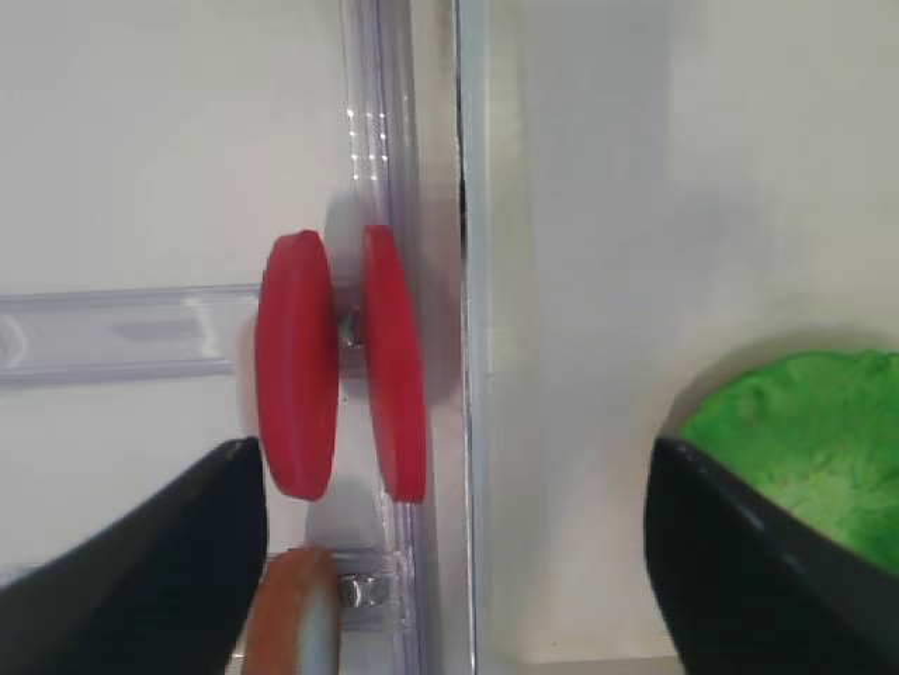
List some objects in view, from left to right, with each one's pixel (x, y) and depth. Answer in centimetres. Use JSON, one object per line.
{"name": "clear plastic organizer", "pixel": [153, 159], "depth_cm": 23.5}
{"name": "brown toy bread", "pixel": [294, 625], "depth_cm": 21.2}
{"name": "red toy tomato slice", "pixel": [297, 346], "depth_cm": 17.4}
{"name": "red toy tomato slice", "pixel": [394, 356], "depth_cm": 17.5}
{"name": "clear plastic organizer", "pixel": [666, 201], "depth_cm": 24.0}
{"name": "green toy lettuce", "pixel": [816, 433], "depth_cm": 24.5}

